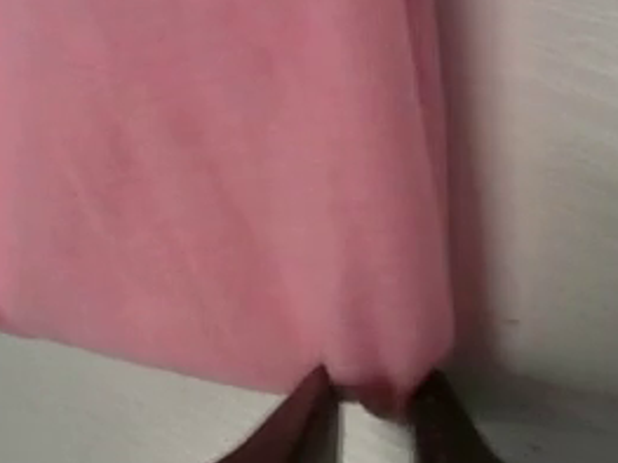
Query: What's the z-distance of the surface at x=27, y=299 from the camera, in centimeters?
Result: 17.4 cm
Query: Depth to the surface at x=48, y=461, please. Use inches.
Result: 10.4 in
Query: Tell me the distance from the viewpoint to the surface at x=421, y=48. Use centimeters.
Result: 11.5 cm
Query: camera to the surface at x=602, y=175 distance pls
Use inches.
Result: 4.4 in
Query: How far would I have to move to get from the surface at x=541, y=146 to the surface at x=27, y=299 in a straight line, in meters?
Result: 0.102 m
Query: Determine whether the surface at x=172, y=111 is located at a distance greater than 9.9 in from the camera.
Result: No
